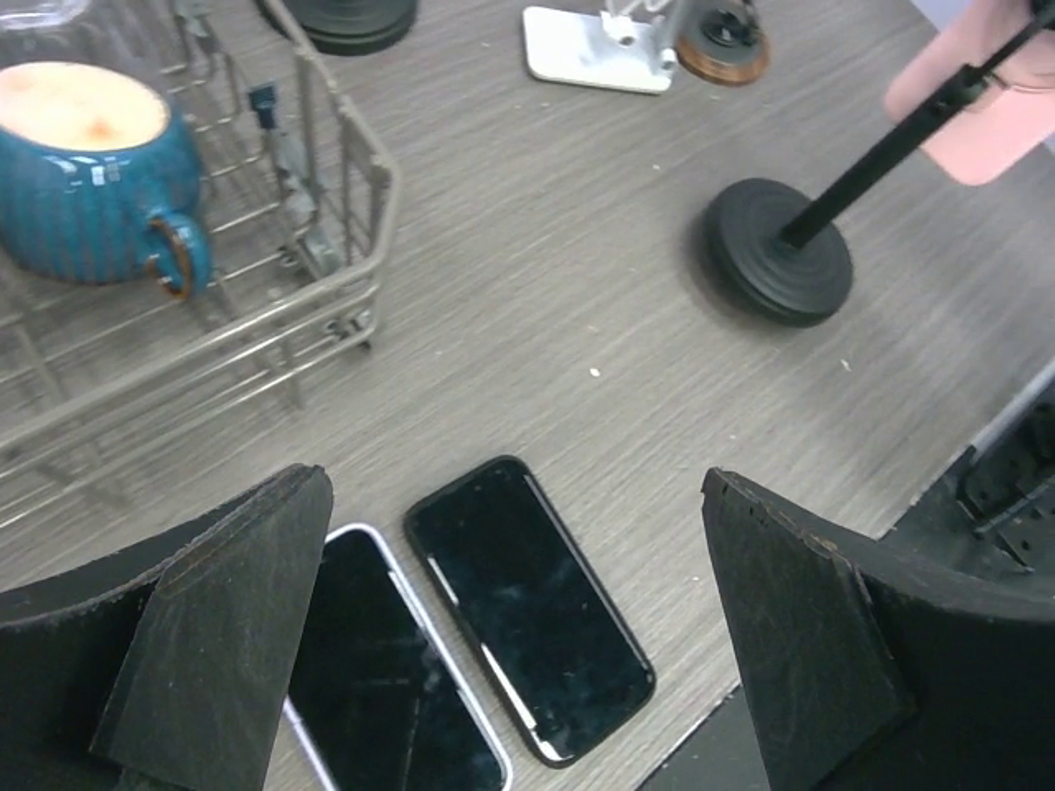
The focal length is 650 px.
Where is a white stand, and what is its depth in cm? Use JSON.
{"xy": [605, 50], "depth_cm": 47.9}
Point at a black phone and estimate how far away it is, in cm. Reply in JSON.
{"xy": [569, 671], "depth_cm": 32.7}
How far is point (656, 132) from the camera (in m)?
0.477
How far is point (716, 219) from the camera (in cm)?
42.2
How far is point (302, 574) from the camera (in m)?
0.130
